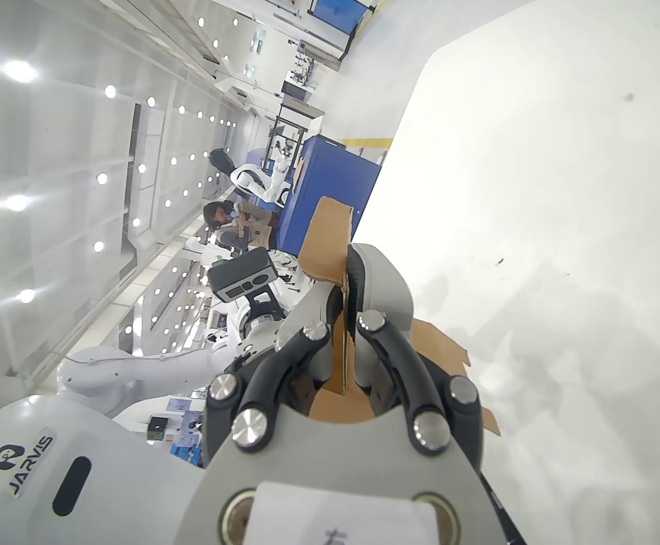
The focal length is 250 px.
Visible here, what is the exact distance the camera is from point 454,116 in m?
0.46

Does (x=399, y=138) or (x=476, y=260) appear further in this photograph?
(x=399, y=138)

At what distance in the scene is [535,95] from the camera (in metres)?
0.32

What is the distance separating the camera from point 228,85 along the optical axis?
19.802 ft

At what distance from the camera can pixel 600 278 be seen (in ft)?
0.71

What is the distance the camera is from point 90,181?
359.1 cm

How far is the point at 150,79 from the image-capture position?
420.5 cm

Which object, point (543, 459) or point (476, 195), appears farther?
point (476, 195)

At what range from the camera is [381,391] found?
3.29 inches

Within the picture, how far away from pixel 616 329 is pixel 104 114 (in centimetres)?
568.4

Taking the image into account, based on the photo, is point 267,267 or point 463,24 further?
point 463,24

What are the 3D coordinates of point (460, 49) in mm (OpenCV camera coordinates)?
(250, -442, 488)

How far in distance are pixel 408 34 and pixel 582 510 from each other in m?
3.72

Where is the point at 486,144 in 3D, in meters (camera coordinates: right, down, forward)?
(0.229, -0.184, 0.378)

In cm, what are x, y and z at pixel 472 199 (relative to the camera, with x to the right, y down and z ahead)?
(20.5, -9.7, 37.8)

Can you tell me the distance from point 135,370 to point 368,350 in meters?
0.57

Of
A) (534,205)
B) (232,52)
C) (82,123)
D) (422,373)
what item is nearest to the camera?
(422,373)

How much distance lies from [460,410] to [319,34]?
6513 mm

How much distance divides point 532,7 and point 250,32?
25.106 feet

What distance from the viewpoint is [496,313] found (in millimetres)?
299

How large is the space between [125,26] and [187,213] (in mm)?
3816

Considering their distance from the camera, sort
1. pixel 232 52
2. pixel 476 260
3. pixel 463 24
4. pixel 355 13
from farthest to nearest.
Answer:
1. pixel 232 52
2. pixel 355 13
3. pixel 463 24
4. pixel 476 260

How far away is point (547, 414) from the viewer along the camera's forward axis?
0.23 m
